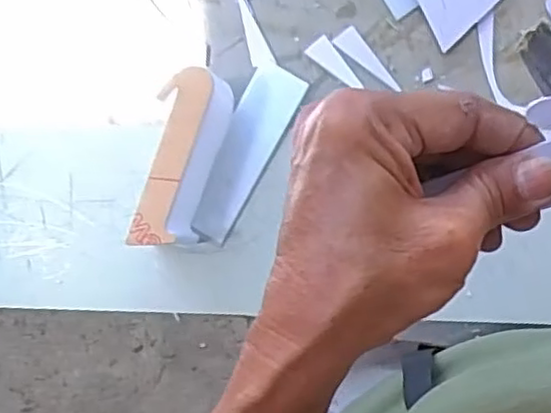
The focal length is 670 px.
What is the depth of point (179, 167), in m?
0.463
